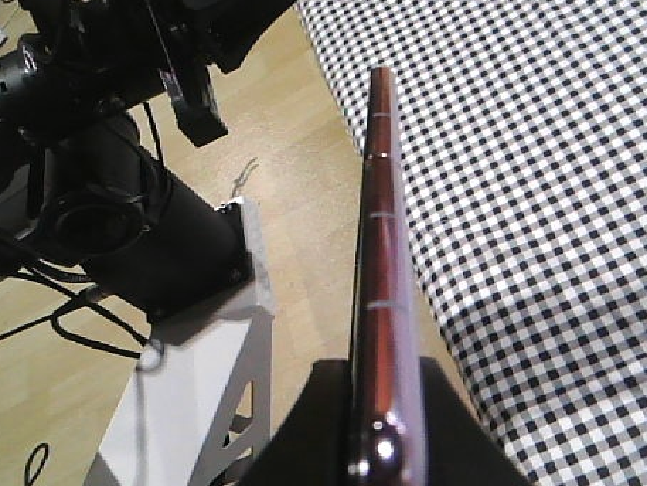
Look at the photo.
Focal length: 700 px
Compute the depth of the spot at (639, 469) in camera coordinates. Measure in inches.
The depth is 22.8 in.
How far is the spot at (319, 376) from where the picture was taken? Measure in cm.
Approximately 10.9 cm.
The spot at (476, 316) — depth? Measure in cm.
About 74.0 cm from the camera.
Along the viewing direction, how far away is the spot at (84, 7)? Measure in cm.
Around 38.9 cm.
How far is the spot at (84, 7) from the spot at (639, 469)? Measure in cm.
Best guess: 54.2 cm.
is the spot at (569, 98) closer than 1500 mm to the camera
Yes
